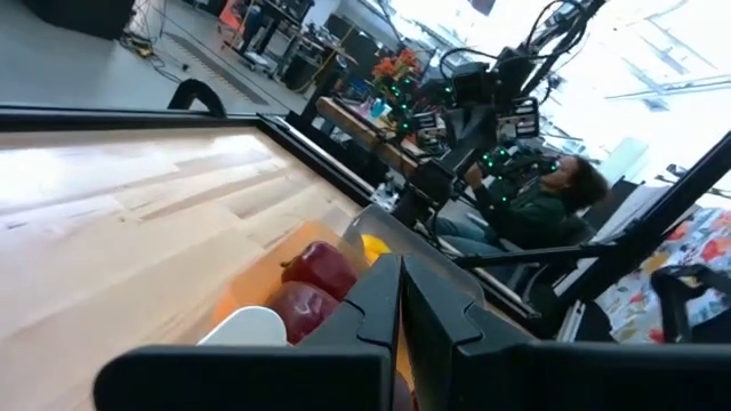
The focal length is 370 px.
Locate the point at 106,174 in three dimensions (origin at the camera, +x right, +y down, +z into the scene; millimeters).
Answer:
(-258, -34, 362)

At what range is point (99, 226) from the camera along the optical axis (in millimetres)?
304

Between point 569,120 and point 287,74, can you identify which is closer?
point 569,120

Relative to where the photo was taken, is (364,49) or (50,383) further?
(364,49)

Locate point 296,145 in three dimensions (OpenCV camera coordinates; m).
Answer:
(-0.149, -0.132, 0.774)

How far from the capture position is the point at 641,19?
4.24m

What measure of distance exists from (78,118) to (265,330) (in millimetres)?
343

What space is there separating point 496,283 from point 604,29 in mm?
4989

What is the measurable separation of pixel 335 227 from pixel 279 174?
0.463 ft

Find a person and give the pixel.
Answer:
[547, 188]

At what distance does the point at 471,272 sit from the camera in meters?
0.77

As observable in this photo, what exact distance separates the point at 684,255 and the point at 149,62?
4.75m

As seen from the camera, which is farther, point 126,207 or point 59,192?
point 126,207

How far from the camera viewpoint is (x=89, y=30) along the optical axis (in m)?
2.99

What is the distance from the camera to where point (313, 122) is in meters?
1.90

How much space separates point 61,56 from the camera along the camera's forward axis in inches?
95.88

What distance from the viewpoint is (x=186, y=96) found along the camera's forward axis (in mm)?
631

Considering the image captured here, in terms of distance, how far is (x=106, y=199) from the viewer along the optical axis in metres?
0.33
